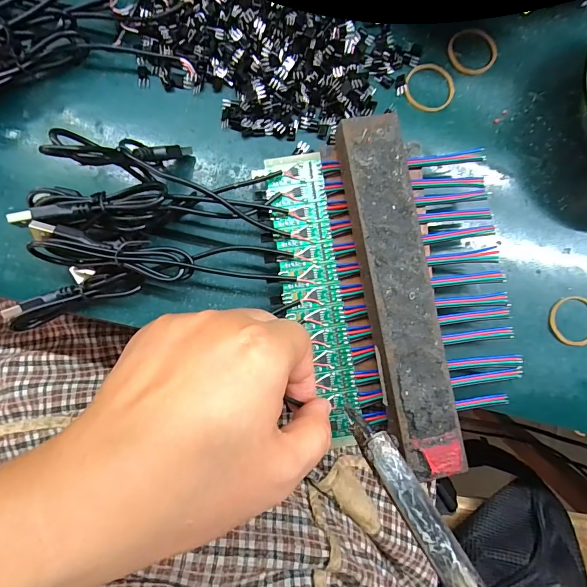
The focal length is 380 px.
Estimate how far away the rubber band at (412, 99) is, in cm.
24.2
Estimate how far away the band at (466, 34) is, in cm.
24.6
